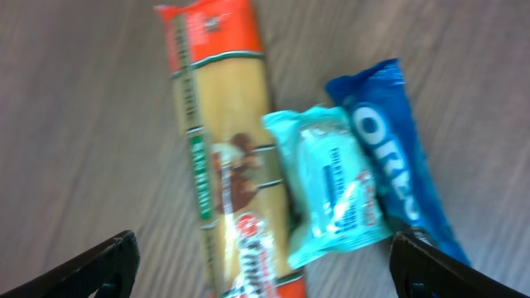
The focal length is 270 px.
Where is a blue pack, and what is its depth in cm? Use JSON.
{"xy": [367, 92], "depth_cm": 19.8}
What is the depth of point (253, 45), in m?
0.217
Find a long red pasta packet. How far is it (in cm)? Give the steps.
Position in the image: (212, 40)
Endpoints: (190, 159), (273, 143)
Size in the image = √((273 - 190)² + (159 - 143)²) = 85 px
Physical size ≈ 6.9 cm
Distance from the camera = focal length · physical size / size in the image = 270 · 6.9 / 85 = 21.9 cm
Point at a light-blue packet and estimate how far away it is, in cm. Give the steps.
Position in the image: (326, 169)
Endpoints: (297, 113), (341, 251)
Size in the image = √((341 - 297)² + (251 - 113)²) = 145 px
Physical size ≈ 10.7 cm
Distance from the camera = focal length · physical size / size in the image = 270 · 10.7 / 145 = 19.9 cm
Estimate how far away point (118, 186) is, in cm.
26.2
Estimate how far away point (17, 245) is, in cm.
27.7
